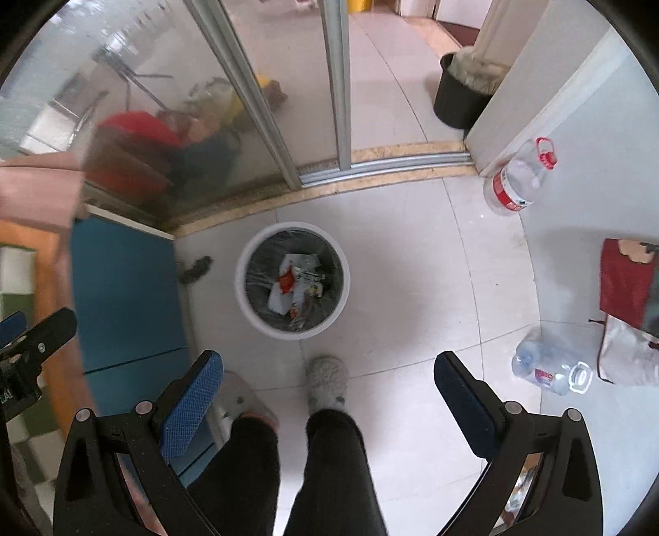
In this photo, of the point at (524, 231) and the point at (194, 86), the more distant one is the point at (524, 231).
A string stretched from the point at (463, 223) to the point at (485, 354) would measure 443 mm.
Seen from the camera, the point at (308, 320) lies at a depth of 559 mm.
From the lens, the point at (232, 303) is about 778 mm away.
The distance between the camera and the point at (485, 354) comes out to 705 mm.
